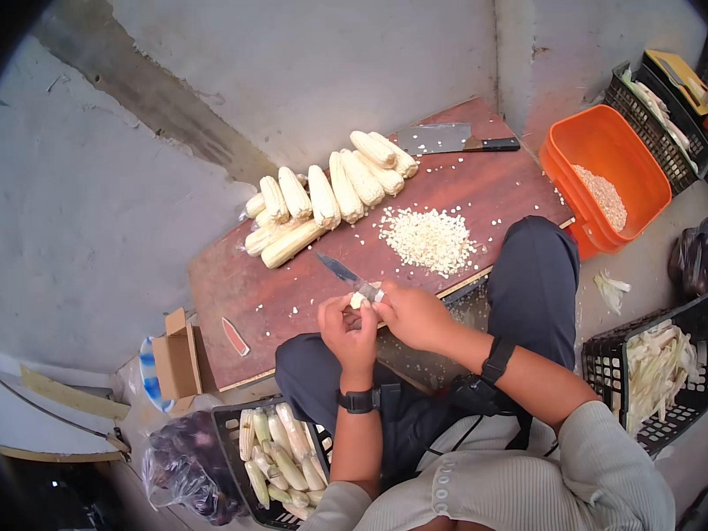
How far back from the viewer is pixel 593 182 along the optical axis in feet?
1.872

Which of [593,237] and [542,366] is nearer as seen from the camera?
[542,366]

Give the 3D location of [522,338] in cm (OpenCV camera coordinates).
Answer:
(26.1, 11.3, 35.0)

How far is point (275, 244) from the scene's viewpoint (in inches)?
23.31

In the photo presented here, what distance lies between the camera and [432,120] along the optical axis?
596 mm

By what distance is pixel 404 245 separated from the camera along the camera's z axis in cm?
54.1

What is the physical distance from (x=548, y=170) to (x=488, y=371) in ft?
1.597

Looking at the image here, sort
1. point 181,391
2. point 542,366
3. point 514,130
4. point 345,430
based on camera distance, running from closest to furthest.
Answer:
1. point 542,366
2. point 345,430
3. point 514,130
4. point 181,391

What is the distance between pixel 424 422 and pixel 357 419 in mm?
140

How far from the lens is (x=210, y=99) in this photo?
0.375 metres

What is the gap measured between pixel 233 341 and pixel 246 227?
303mm

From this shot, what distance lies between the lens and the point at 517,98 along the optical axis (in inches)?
20.42

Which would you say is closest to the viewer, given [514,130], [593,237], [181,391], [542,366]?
[542,366]

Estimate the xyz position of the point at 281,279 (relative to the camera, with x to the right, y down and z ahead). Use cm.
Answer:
(-17.1, 3.2, 62.0)

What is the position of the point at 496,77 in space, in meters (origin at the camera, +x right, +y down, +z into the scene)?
(0.377, -0.513, 0.526)

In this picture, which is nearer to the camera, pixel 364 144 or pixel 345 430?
pixel 345 430

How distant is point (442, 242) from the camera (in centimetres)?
51.6

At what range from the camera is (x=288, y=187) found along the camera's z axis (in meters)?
0.577

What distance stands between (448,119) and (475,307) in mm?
526

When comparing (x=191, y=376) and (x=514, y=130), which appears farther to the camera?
(x=191, y=376)

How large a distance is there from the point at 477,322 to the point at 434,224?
0.376 metres

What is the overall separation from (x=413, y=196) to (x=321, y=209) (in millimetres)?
200

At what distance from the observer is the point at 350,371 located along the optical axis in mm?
366
